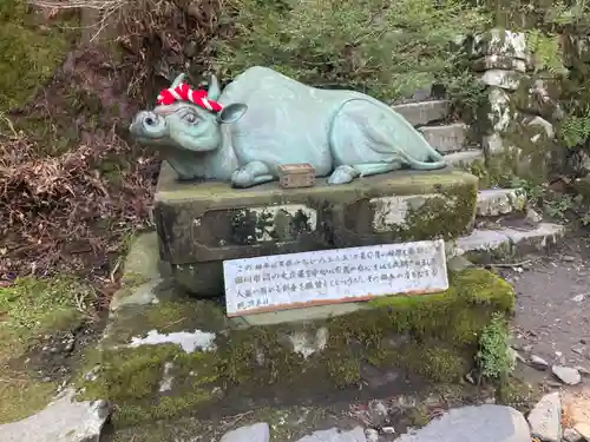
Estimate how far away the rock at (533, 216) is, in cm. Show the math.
Edge pixels: (525, 218), (542, 218)
Actual size ≈ 15.3 cm
Apparent size = 542 − 525 = 17 px
Focal length ≈ 520 px
Depth = focal length × actual size / apparent size = 520 × 15.3 / 17 = 468.0 cm
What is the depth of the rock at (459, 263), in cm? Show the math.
Edge pixels: (448, 269), (473, 264)
Actual size ≈ 14.1 cm
Apparent size = √((473 − 448)² + (269 − 264)²) = 25 px
Depth = focal length × actual size / apparent size = 520 × 14.1 / 25 = 293.3 cm
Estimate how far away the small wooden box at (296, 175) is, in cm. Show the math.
Edge pixels: (278, 175), (315, 175)
Actual size ≈ 17.3 cm
Apparent size = 315 − 278 = 37 px
Depth = focal length × actual size / apparent size = 520 × 17.3 / 37 = 243.1 cm
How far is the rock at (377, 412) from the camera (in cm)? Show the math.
Edge pixels: (378, 400), (378, 427)
Actual size ≈ 13.2 cm
Apparent size = 427 − 400 = 27 px
Depth = focal length × actual size / apparent size = 520 × 13.2 / 27 = 254.2 cm
